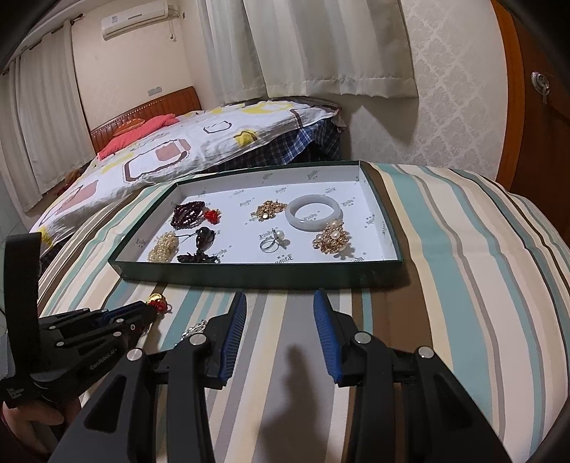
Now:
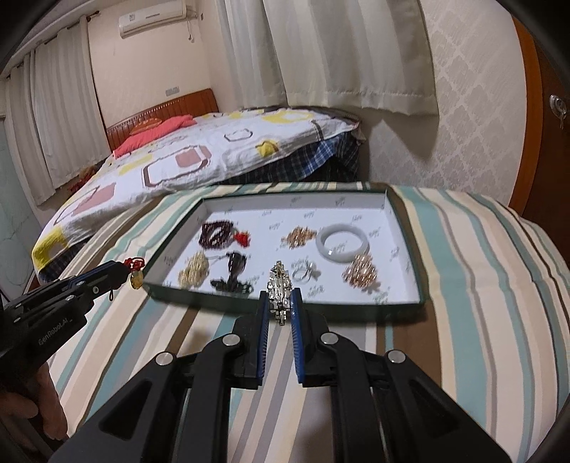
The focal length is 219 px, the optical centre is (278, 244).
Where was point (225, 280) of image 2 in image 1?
[192, 254]
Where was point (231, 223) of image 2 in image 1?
[202, 203]
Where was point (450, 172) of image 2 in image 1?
[432, 154]
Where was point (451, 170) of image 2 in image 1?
[433, 151]
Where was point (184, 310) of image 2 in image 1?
[152, 287]
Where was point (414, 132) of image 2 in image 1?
[394, 116]
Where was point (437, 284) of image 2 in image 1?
[419, 249]
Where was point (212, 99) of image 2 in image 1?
[194, 97]
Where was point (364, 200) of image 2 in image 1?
[338, 173]
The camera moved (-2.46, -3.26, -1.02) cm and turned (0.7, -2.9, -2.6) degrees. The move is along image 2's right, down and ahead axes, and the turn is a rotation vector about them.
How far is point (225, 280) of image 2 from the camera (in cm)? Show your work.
In image 1: (192, 254)
Lens distortion: small
With the camera's turn undone = (192, 254) rotated by (-0.7, 2.9, 2.6) degrees = (204, 253)
Disparity in y = 253 − 280 = -27 px
Pixels from centre = 253 − 244 = 9 px
Depth = (focal length × move down − pixels from centre × move ahead) ÷ disparity = (219 × (-3.26) − 9 × (-1.02)) ÷ (-27) = (-713.94 − (-9.18)) ÷ (-27) = -704.76 ÷ (-27) = 26.1 cm
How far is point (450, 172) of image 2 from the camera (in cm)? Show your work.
In image 1: (432, 154)
Lens distortion: too large to triangulate
Estimated depth ≈ 58.2 cm
